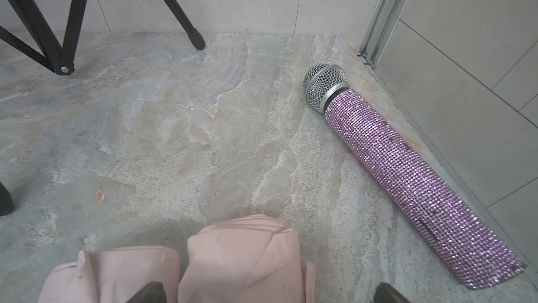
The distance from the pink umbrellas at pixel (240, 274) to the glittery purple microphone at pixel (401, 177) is one hundred fifty millimetres.
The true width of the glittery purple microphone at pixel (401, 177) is forty millimetres.
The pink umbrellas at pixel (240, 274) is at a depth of one hundred fifteen millimetres.
